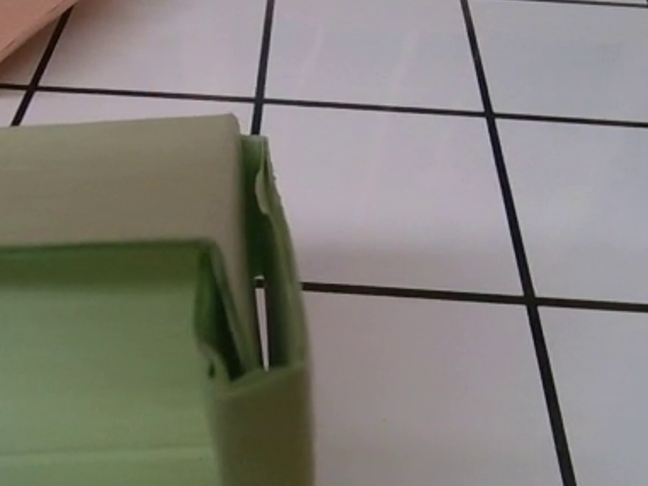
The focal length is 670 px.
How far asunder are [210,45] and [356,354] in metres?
0.18

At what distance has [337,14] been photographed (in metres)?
0.34

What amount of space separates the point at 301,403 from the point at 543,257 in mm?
219

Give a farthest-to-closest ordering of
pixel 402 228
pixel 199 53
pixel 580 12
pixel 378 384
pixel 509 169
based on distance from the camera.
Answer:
pixel 580 12 → pixel 199 53 → pixel 509 169 → pixel 402 228 → pixel 378 384

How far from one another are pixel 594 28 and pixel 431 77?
100 mm

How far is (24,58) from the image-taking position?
0.30 m

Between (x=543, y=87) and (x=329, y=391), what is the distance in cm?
18.9

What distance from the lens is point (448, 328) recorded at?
22.3 cm

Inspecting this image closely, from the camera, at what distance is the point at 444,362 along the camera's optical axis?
0.701ft

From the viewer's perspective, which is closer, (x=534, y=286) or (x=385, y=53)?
(x=534, y=286)

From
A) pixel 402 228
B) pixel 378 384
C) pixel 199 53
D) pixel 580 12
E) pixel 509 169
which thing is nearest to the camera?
pixel 378 384

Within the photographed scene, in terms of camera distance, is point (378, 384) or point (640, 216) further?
point (640, 216)

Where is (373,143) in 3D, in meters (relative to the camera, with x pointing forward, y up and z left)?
(0.281, 0.040, -0.020)

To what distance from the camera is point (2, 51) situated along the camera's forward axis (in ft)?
0.94

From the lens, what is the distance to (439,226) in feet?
0.83

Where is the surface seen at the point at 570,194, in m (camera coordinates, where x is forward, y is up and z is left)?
(0.270, 0.018, -0.095)

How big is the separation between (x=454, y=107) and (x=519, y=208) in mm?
62

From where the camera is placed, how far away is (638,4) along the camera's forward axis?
0.37 metres

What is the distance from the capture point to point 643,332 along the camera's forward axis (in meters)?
0.23

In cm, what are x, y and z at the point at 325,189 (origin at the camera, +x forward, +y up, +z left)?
(26.1, 2.0, 0.0)

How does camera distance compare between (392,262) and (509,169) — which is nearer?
(392,262)

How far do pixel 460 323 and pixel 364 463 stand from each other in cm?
6.0

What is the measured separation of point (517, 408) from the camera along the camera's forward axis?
20.5 centimetres
